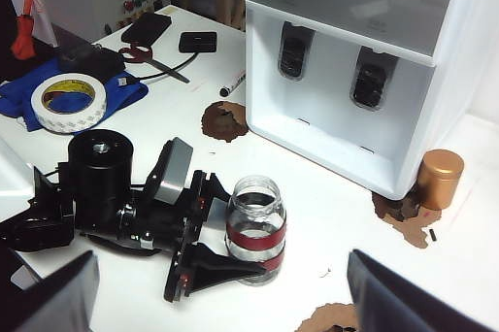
Would sliding the tape roll a little rightward in the image bring it nearer to the short brown cylinder @ [443, 165]? yes
When adding a border on one side to centre the short brown cylinder @ [443, 165], which side gets the border, left or right? right
Would a small pan to the right move the tape roll closer to the edge of the picture? yes
